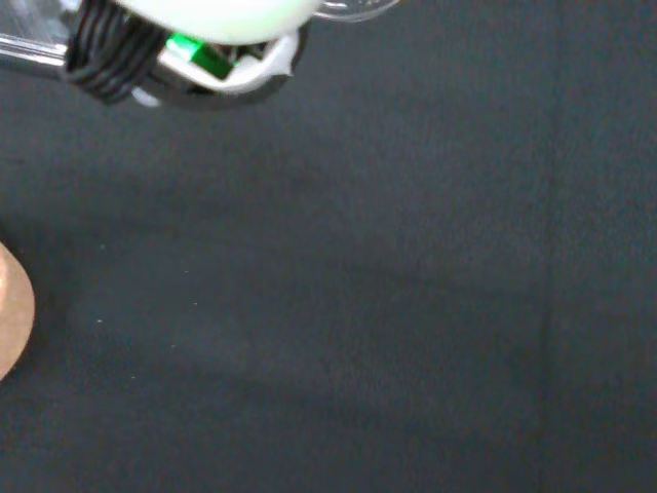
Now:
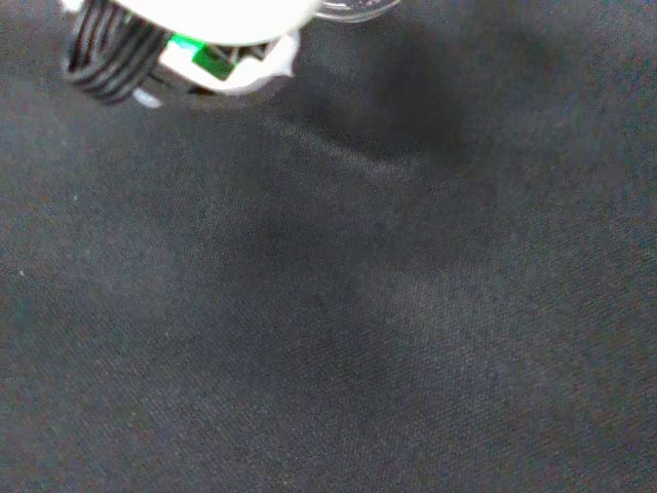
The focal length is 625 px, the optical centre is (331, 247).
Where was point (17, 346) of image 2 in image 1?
[172, 384]
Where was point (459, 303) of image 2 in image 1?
[392, 362]
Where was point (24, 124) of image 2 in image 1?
[160, 260]
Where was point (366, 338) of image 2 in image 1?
[346, 380]
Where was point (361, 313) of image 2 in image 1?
[343, 367]
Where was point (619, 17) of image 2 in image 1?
[483, 200]
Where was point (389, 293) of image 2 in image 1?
[357, 357]
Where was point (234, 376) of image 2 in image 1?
[281, 399]
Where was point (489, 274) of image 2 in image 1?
[407, 347]
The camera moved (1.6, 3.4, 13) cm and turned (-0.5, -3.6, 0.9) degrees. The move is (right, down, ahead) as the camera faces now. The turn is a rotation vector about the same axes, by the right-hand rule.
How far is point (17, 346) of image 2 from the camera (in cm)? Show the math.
Same point in image 1: (172, 384)
Lens distortion: small
With the camera's turn undone = (172, 384) rotated by (0.5, 3.6, -0.9) degrees = (216, 379)
Parallax in x = 216 - 17 = 199 px
Pixels from centre = 216 - 331 = -115 px
Depth = (focal length × move right - pixels from centre × move ahead) / parallax = (625 × 1.6 - (-115) × 13) / 199 = (1000 - (-1495)) / 199 = 2495 / 199 = 12.5 cm
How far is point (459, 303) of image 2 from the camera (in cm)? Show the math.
Same point in image 1: (392, 362)
Lens distortion: small
With the camera's turn undone = (392, 362) rotated by (0.5, 3.6, -0.9) degrees = (434, 356)
Parallax in y = 356 - 303 = 53 px
Pixels from centre = 356 - 247 = 109 px
Depth = (focal length × move down - pixels from centre × move ahead) / parallax = (625 × 3.4 - 109 × 13) / 53 = (2125 - 1417) / 53 = 708 / 53 = 13.4 cm
